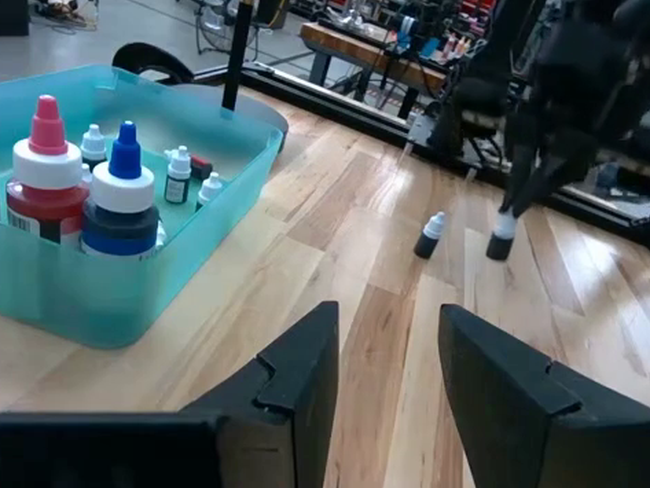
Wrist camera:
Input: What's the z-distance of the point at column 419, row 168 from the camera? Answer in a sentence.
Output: The distance between the lens and the point at column 419, row 168 is 682 millimeters.
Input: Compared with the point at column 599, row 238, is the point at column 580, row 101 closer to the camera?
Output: yes
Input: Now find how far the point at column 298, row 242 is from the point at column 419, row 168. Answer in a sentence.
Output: The distance from the point at column 419, row 168 to the point at column 298, row 242 is 342 millimeters.
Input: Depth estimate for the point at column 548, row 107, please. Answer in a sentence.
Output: Measured from the camera, the point at column 548, row 107 is 341 millimeters away.
